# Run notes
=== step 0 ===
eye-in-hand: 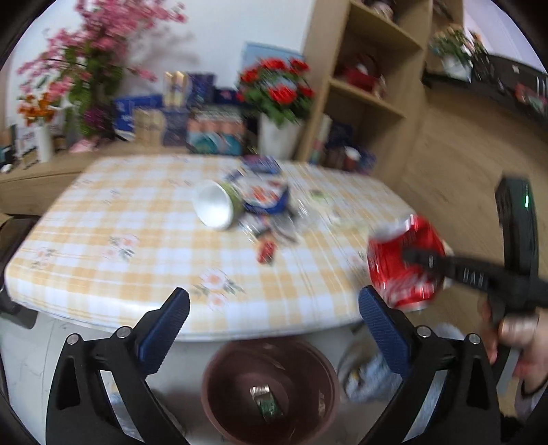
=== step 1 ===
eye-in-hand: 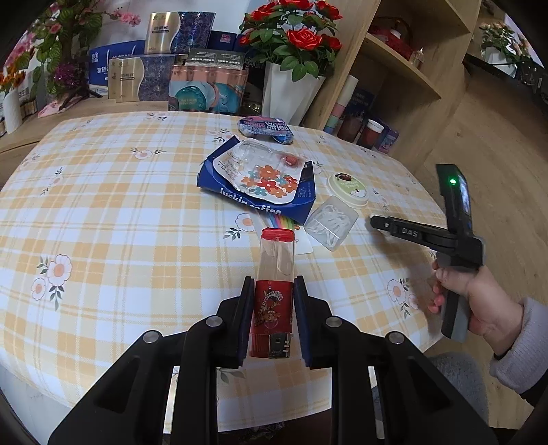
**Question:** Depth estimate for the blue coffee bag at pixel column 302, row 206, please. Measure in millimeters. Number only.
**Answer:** 245

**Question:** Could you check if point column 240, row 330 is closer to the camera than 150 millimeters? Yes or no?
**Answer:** Yes.

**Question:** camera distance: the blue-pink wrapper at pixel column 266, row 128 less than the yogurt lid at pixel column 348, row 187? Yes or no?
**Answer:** No.

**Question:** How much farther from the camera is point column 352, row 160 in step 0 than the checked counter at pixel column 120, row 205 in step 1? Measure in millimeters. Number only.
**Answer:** 633

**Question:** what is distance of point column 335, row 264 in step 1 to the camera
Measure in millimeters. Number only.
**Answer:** 254

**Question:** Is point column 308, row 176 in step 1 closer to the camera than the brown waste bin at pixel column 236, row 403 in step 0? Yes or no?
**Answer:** Yes.

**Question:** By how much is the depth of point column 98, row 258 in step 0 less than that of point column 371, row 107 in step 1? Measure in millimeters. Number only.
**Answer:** 577

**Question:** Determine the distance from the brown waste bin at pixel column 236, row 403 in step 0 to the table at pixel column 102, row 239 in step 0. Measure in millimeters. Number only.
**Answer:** 513

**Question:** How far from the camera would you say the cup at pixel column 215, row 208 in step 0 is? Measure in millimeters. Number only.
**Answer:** 376

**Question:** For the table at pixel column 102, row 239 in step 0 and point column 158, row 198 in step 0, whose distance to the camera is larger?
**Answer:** point column 158, row 198 in step 0

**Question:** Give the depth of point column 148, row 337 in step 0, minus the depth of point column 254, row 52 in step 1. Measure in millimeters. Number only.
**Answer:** -371

